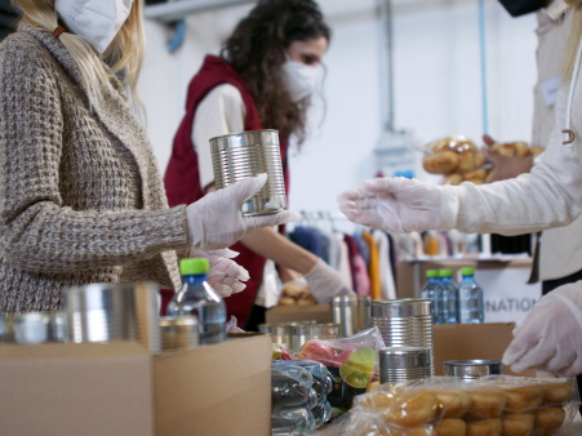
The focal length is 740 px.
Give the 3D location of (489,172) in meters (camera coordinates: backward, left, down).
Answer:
(-2.71, -0.73, -0.17)

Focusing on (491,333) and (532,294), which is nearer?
(491,333)

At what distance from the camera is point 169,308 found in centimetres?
98

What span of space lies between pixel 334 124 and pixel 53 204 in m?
4.98

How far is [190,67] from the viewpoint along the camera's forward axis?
6.30m

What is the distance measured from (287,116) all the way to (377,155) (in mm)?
3135

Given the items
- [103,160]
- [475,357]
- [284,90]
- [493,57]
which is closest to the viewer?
[103,160]

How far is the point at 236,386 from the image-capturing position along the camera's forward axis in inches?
35.9

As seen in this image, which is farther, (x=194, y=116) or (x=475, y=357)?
(x=194, y=116)

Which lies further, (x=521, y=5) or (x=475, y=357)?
(x=521, y=5)

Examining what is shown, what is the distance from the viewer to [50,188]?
1186 millimetres

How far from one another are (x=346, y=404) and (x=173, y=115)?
5.18m

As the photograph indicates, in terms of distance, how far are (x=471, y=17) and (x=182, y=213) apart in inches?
196

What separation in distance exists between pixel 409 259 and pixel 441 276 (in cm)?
112

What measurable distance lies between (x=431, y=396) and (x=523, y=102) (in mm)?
4917

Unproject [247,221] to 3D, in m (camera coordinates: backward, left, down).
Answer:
(-1.24, 0.07, 0.01)

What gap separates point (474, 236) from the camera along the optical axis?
533 cm

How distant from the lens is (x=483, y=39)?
218 inches

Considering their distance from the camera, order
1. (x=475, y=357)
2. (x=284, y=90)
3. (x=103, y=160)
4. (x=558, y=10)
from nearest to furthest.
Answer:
1. (x=103, y=160)
2. (x=475, y=357)
3. (x=558, y=10)
4. (x=284, y=90)

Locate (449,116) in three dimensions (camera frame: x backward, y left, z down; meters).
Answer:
(-5.71, -1.22, -0.78)

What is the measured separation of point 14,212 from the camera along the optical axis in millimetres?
1165

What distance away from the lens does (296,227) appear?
479 cm

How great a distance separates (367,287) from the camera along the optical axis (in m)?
4.84
